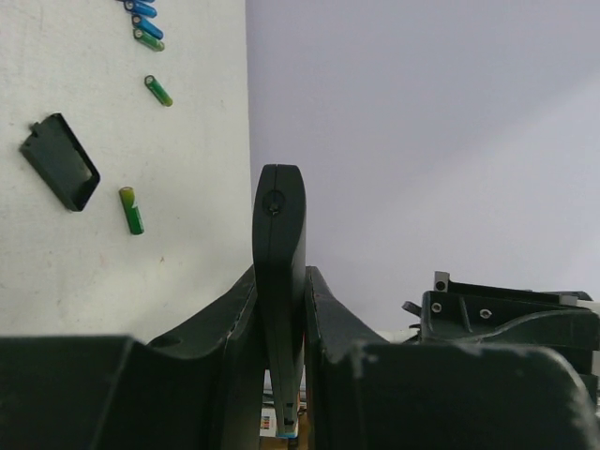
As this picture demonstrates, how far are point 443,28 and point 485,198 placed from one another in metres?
0.362

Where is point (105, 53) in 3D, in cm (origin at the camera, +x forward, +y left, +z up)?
(29.3, 15.5, 14.1)

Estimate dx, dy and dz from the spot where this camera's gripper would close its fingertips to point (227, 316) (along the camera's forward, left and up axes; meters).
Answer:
(-0.059, 0.012, -0.004)

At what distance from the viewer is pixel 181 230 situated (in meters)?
0.438

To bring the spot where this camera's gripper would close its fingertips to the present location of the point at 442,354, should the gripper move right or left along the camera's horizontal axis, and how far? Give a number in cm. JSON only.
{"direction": "right", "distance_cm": 1.8}

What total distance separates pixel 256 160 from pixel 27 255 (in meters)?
0.626

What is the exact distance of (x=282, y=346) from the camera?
0.370 ft

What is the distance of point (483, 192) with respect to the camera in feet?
2.573

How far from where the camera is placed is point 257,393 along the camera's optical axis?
4.07 inches

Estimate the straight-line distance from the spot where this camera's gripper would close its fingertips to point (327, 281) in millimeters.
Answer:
705

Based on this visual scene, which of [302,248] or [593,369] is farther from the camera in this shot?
[593,369]

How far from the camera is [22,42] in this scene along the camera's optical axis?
215 millimetres

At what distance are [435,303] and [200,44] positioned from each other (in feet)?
1.496

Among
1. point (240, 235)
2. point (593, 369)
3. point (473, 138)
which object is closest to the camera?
point (593, 369)

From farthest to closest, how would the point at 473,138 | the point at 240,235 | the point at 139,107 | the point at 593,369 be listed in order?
the point at 473,138 > the point at 240,235 > the point at 139,107 > the point at 593,369

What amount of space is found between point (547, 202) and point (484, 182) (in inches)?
5.58

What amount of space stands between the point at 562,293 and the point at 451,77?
0.643 metres

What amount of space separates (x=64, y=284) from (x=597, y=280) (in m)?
0.976

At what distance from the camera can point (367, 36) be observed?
76.6 cm

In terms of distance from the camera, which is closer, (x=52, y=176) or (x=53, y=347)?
(x=53, y=347)

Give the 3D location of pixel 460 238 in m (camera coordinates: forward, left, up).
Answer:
(0.803, -0.356, -0.021)

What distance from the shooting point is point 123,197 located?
31.3cm

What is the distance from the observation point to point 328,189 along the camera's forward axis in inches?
31.97

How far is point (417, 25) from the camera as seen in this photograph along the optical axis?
0.753m

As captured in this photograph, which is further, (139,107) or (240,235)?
(240,235)

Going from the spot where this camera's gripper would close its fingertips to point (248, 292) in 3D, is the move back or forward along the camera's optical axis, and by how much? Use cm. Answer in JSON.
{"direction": "back", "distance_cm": 4.0}

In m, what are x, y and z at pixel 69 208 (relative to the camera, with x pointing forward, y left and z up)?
(0.249, 0.155, 0.014)
